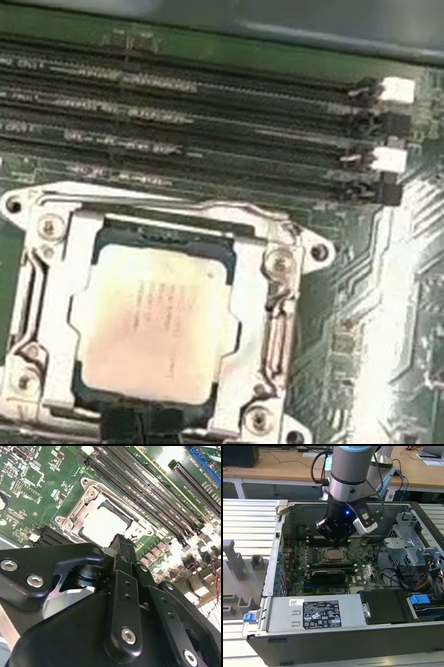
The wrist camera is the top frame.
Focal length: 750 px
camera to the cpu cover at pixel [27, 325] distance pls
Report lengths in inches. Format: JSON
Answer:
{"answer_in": 8.8}
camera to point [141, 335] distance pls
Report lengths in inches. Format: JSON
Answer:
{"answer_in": 8.9}
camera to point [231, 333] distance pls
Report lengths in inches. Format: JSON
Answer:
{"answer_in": 9.1}
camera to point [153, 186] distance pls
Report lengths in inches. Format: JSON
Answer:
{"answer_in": 9.2}
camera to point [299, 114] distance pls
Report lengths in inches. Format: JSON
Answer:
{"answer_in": 9.4}
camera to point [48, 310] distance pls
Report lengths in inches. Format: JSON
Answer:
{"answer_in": 8.8}
